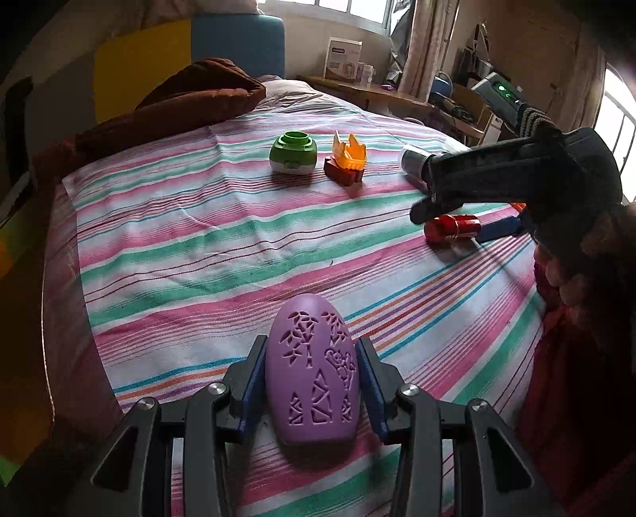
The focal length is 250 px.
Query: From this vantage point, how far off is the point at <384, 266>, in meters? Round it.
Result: About 0.18 m
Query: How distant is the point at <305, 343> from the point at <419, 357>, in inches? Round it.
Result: About 3 in
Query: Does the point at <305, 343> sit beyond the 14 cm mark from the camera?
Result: Nope
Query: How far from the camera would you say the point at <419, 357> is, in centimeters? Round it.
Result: About 13 cm
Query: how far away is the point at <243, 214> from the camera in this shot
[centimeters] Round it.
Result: About 19 cm
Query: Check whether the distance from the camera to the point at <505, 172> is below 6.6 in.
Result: Yep
